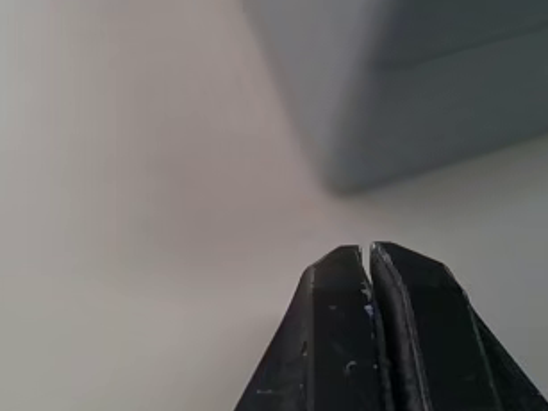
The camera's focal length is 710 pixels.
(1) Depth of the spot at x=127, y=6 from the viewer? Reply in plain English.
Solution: About 133 millimeters from the camera.
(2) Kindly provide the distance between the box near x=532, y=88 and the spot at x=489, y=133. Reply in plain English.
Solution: ~13 millimeters
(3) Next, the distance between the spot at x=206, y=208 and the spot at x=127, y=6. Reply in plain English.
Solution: Best guess: 43 millimeters.
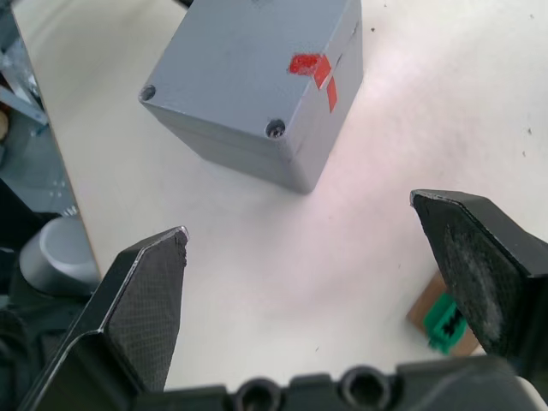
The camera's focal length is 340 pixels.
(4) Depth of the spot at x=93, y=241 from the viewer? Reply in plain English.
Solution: About 181 millimeters from the camera.
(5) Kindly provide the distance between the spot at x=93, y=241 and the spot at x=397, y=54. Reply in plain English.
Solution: ~192 millimeters
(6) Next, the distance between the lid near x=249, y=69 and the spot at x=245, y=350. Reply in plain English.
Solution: Best guess: 114 millimeters.
